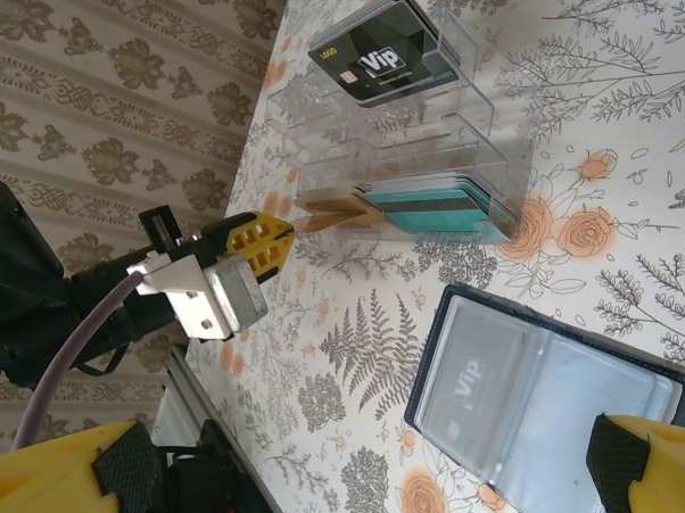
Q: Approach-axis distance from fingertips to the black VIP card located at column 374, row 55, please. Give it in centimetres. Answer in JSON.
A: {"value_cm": 21.0}
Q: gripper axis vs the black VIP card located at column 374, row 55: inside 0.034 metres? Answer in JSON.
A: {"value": false}
